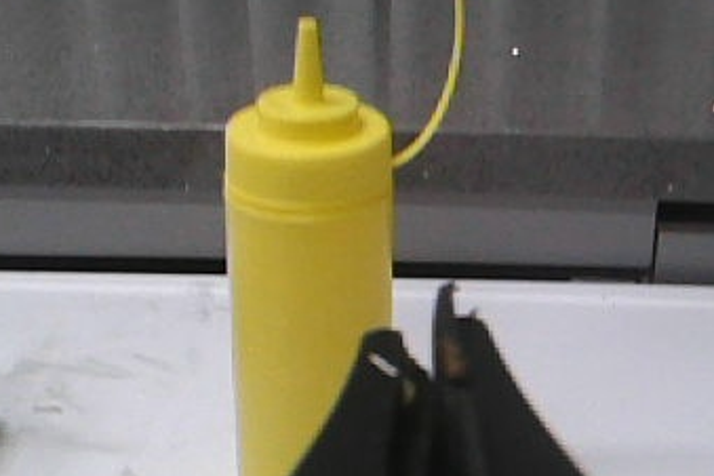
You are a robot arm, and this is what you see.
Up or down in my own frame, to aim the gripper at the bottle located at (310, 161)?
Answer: down
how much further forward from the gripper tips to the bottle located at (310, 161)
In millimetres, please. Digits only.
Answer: 228
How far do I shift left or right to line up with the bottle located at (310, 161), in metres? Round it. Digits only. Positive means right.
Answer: -0.04
